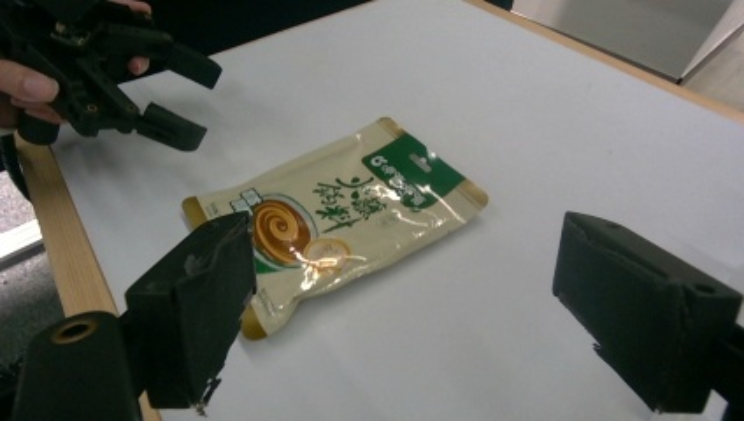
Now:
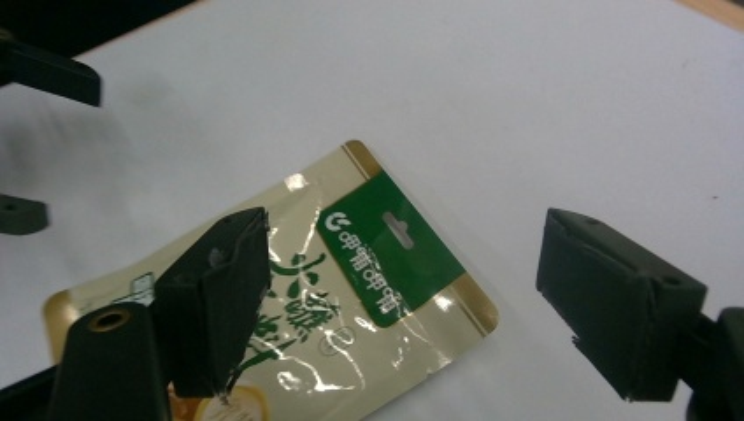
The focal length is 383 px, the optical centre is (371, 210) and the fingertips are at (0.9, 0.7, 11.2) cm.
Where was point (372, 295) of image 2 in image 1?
[407, 197]
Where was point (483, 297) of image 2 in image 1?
[479, 190]
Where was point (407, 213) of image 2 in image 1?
[426, 153]
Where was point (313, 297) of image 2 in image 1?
[368, 199]
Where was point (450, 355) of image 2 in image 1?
[462, 220]
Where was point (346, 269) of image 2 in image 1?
[388, 184]
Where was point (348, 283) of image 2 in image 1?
[390, 191]
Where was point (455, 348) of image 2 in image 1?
[463, 217]
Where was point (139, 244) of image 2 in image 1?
[239, 175]
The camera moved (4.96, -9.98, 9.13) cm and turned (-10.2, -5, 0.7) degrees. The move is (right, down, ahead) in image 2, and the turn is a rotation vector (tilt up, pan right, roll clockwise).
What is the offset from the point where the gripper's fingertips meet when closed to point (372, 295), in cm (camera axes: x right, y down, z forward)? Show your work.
Same point in image 1: (407, 197)
Lens distortion: small
Without the rotation = (407, 197) rotated by (10.2, 5, -0.7) degrees = (442, 126)
Shift in y = 126 - 295 = -169 px
Pixels from centre = 126 - 210 = -84 px
Depth = (focal length * move down - pixels from centre * move ahead) / shift = (383 * (-9.98) - (-84) * 9.13) / (-169) = (-3822.34 - (-766.92)) / (-169) = -3055.42 / (-169) = 18.1 cm
Right of the camera = (x - centre x) * depth / focal length = (372 - 371) * 18.1 / 383 = 0.0 cm
Down from the camera = (y - centre y) * depth / focal length = (295 - 210) * 18.1 / 383 = 4.0 cm
Offset = (right, down, depth) - fingertips = (0.0, 4.0, 18.1) - (0.9, 0.7, 11.2) = (-0.9, 3.3, 6.9) cm
Between the fingers? no
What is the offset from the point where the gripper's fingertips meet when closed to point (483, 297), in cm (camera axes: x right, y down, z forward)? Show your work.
Same point in image 1: (479, 190)
Lens distortion: small
Without the rotation = (479, 190) rotated by (10.2, 5, -0.7) degrees = (519, 117)
Shift in y = 117 - 297 = -180 px
Pixels from centre = 117 - 210 = -93 px
Depth = (focal length * move down - pixels from centre * move ahead) / shift = (383 * (-9.98) - (-93) * 9.13) / (-180) = (-3822.34 - (-849.09)) / (-180) = -2973.25 / (-180) = 16.5 cm
Right of the camera = (x - centre x) * depth / focal length = (483 - 371) * 16.5 / 383 = 4.8 cm
Down from the camera = (y - centre y) * depth / focal length = (297 - 210) * 16.5 / 383 = 3.7 cm
Offset = (right, down, depth) - fingertips = (4.8, 3.7, 16.5) - (0.9, 0.7, 11.2) = (3.9, 3.0, 5.3) cm
Between the fingers? no
